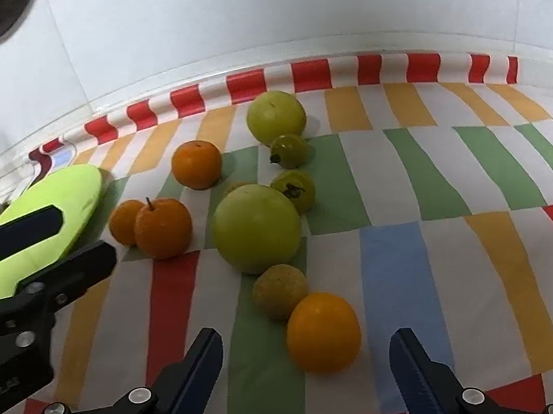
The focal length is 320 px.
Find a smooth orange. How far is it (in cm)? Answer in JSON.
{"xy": [322, 326], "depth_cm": 12.8}
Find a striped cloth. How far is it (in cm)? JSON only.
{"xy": [482, 213], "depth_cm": 18.8}
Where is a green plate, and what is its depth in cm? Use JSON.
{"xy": [74, 190], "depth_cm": 26.9}
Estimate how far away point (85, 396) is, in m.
0.139
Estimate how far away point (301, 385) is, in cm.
13.7
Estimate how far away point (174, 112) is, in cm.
34.3
